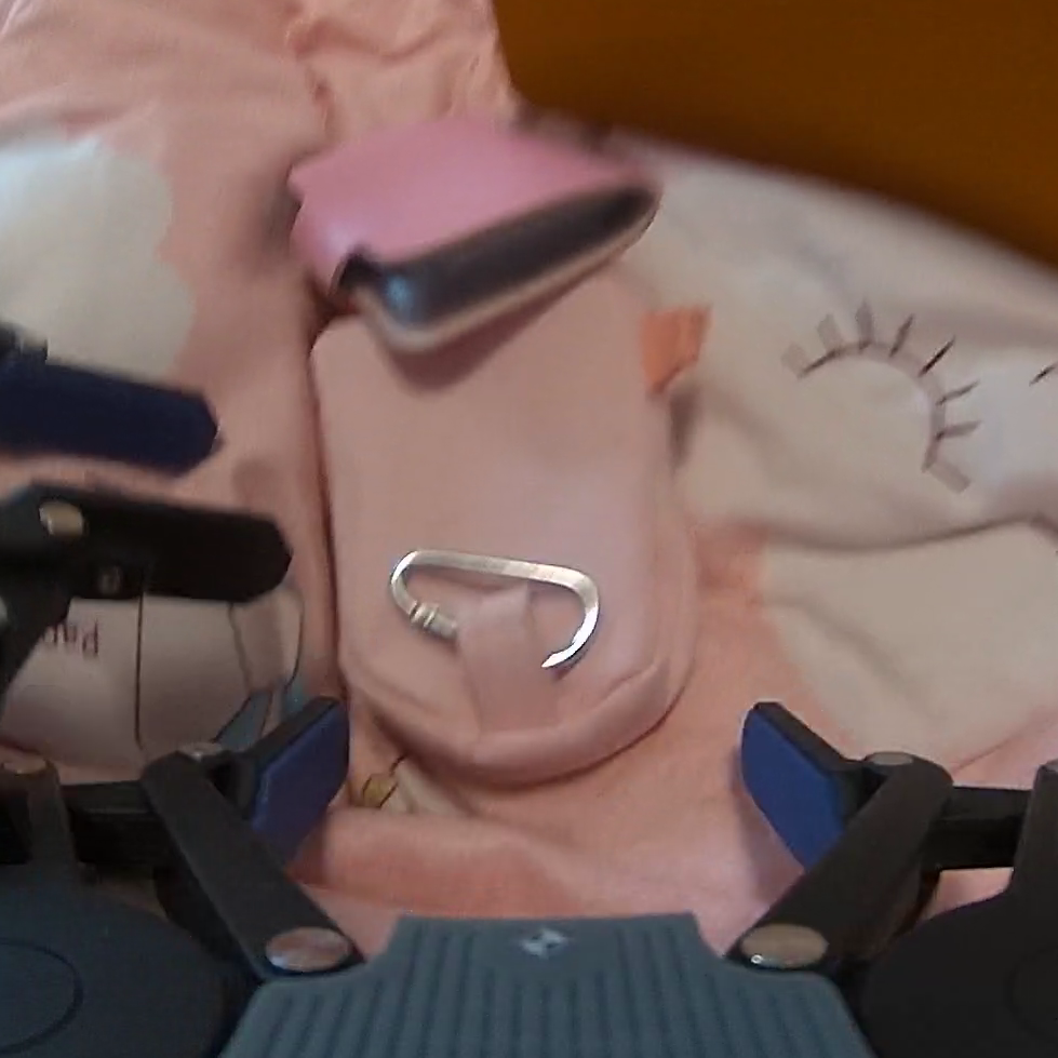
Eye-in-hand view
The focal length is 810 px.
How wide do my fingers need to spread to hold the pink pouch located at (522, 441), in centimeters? About 7.9 cm
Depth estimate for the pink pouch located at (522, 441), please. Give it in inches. About 7.3 in
